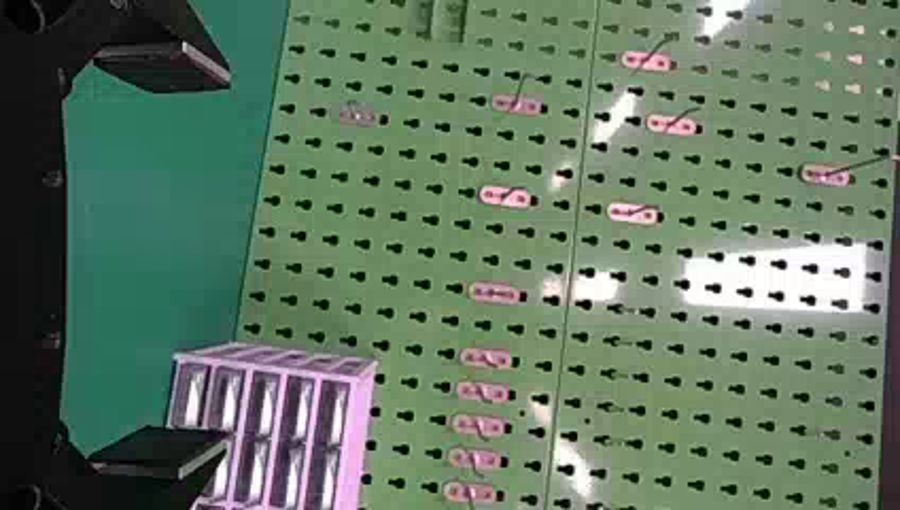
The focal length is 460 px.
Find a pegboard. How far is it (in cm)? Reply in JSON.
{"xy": [561, 185], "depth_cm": 71.7}
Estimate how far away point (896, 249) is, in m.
0.770
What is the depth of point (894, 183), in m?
0.790
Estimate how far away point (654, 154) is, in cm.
74.9
